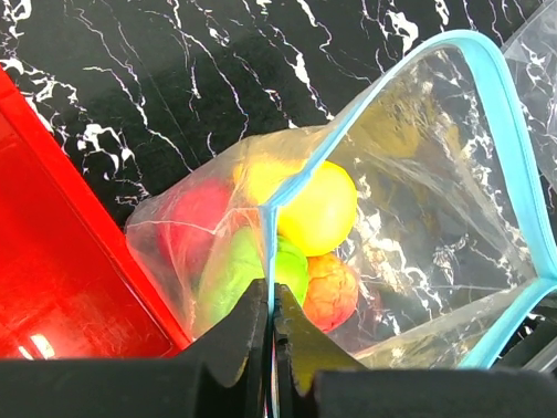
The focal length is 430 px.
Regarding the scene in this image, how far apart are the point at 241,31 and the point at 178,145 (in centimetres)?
11.8

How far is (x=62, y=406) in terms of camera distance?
0.101ft

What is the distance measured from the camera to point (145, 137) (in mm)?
356

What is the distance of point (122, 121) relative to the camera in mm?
351

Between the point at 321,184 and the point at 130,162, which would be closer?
the point at 321,184

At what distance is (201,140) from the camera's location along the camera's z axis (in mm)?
369

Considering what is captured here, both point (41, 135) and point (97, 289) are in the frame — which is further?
point (97, 289)

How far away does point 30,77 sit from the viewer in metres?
0.334

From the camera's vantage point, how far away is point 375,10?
433 millimetres

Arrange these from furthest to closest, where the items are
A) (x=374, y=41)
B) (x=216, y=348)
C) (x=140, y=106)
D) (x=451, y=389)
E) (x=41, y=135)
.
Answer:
(x=374, y=41), (x=140, y=106), (x=41, y=135), (x=216, y=348), (x=451, y=389)

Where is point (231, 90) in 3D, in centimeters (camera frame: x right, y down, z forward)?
(-4.1, -10.3, 38.1)

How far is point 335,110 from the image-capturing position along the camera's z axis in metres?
0.410

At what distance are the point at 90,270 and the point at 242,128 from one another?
0.172m

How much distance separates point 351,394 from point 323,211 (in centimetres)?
24.1

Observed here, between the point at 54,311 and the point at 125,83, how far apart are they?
188 millimetres

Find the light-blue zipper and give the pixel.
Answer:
[512, 131]

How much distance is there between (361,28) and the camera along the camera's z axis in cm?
42.7

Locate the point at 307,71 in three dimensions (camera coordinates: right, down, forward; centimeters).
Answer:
(2.7, -12.7, 40.5)
